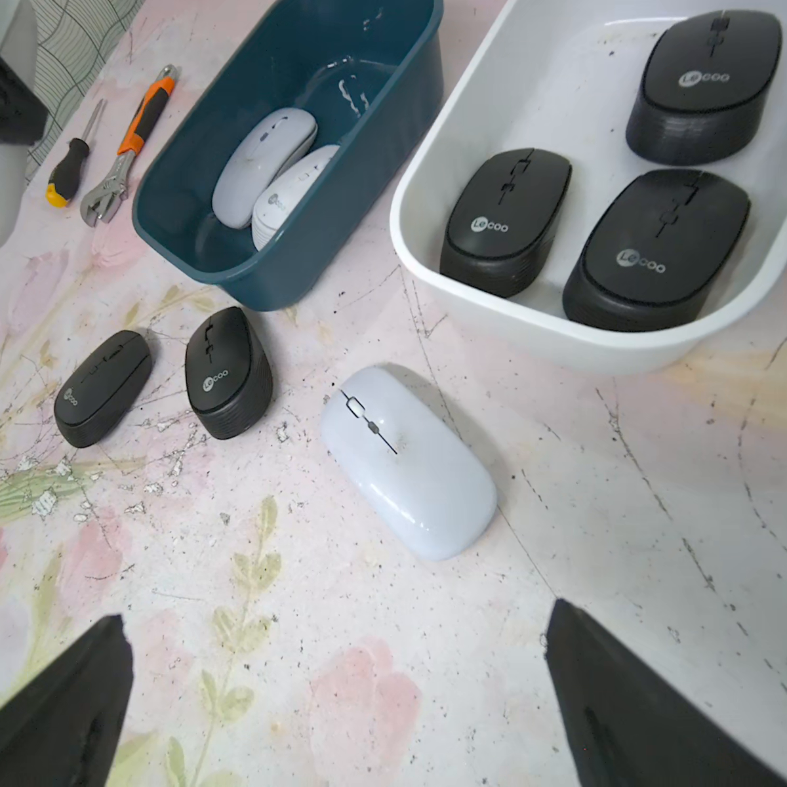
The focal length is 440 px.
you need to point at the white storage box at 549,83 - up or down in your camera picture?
Up, as the camera sees it.
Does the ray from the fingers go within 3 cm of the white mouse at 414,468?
no
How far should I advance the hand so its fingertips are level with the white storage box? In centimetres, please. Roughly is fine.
Around 29 cm to go.
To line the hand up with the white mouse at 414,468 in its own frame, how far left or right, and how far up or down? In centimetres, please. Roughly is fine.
Go 4 cm to the right and 5 cm down.
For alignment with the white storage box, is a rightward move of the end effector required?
yes
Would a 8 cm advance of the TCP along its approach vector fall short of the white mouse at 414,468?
yes
